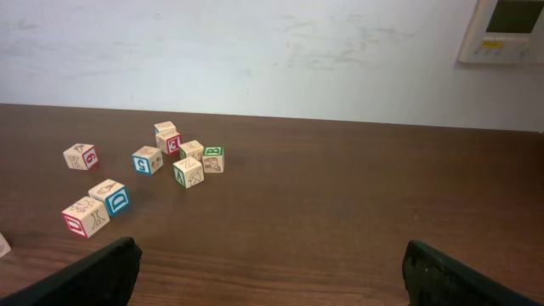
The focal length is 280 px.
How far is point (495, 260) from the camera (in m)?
0.300
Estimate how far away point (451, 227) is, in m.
0.342
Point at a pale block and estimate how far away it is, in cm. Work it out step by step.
Location: (86, 216)
Opposite edges: (76, 201), (96, 231)
Apparent size = √((96 - 76)² + (231 - 201)²) = 36 px
True size ≈ 4.1 cm
Distance = focal length × true size / apparent size = 280 × 4.1 / 36 = 31.9 cm
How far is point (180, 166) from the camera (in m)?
0.386
